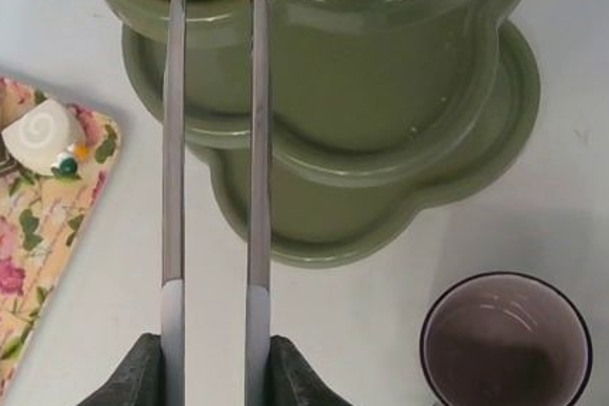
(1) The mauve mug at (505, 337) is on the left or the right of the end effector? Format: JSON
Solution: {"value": "right"}
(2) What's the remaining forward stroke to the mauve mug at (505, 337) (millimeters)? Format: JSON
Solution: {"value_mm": 142}
